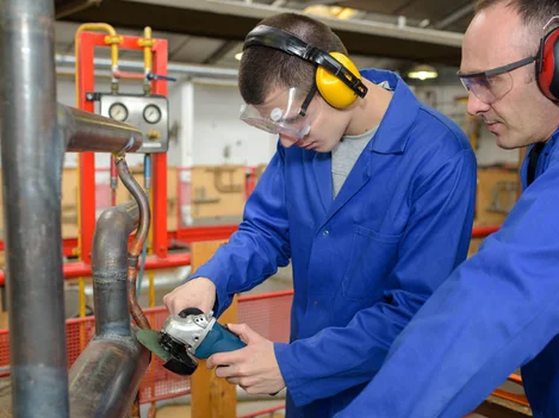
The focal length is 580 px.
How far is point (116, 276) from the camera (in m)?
1.257
